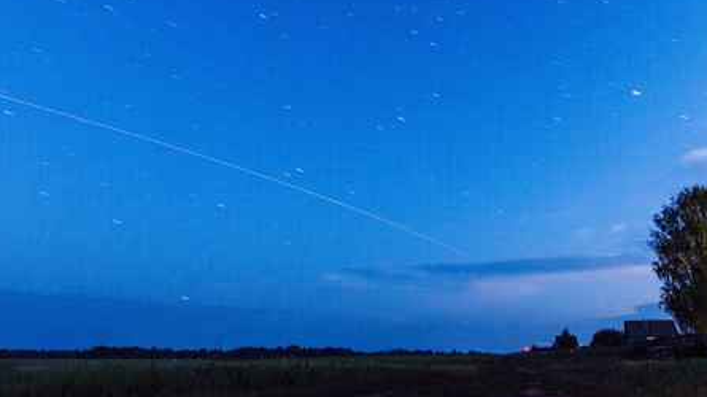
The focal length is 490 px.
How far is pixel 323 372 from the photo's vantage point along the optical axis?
26.0m

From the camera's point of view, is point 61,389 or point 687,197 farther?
point 687,197

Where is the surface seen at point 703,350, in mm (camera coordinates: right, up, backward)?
(28272, -12391, -42765)

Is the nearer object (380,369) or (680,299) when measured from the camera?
(380,369)

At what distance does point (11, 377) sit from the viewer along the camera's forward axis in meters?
15.8

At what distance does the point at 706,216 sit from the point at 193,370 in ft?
179

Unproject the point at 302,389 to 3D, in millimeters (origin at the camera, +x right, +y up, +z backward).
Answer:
(-2270, -8260, -20978)

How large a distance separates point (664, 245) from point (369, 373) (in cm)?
4208

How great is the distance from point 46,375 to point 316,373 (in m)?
13.5

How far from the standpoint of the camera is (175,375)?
1844cm

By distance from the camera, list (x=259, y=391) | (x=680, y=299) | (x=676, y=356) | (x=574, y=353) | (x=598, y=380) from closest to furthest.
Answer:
(x=259, y=391)
(x=598, y=380)
(x=676, y=356)
(x=680, y=299)
(x=574, y=353)

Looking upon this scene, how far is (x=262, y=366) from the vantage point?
25.4 m

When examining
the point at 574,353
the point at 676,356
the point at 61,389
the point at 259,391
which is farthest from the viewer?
the point at 574,353

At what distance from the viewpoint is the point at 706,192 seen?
54069 mm

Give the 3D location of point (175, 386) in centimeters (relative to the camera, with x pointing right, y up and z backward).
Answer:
(-648, -681, -1717)

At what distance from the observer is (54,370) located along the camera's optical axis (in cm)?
1612

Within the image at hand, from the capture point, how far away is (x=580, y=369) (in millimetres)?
37842

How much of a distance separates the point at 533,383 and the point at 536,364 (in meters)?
30.1

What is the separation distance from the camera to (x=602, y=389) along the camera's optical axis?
1970cm

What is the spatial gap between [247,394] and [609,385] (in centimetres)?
1457

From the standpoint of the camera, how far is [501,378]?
31089 mm

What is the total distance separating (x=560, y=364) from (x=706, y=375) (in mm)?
34411
